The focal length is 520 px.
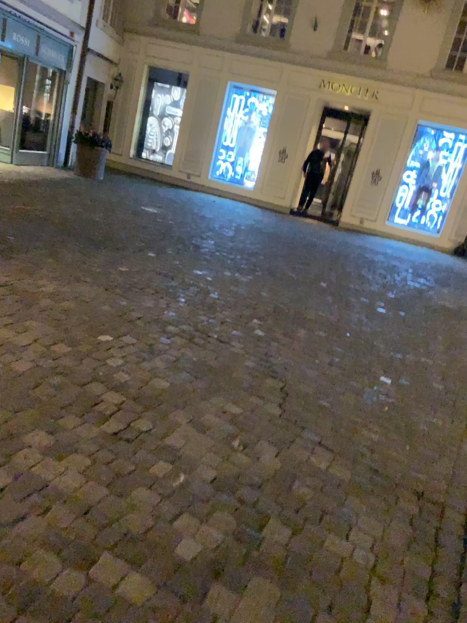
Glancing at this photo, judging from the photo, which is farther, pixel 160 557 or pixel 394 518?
pixel 394 518

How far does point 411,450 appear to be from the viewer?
267cm

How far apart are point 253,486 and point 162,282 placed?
2697 millimetres

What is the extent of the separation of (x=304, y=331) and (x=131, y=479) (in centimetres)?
246

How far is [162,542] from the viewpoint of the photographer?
1681mm

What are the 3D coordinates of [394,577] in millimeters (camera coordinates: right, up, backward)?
(568, -957, -1817)

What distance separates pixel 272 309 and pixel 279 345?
2.66ft

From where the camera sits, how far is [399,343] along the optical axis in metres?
4.66

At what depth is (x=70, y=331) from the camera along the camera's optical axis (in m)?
3.10

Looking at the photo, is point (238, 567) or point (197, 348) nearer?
point (238, 567)

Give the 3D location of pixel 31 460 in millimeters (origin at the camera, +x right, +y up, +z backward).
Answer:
(-747, -577, -1919)

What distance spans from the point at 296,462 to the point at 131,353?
47.4 inches

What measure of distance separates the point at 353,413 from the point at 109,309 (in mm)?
1780

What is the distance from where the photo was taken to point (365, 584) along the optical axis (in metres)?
1.76

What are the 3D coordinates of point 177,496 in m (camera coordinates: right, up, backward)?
(-0.20, -0.71, -1.91)

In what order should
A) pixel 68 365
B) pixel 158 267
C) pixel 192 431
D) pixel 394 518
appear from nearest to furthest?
pixel 394 518
pixel 192 431
pixel 68 365
pixel 158 267

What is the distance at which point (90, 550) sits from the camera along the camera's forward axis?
5.19ft

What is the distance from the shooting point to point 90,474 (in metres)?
1.92

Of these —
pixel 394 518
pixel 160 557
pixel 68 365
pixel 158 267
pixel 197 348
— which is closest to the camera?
pixel 160 557

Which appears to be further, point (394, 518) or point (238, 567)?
point (394, 518)

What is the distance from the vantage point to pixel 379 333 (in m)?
4.66

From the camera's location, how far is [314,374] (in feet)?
11.2

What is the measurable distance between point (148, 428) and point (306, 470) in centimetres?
72
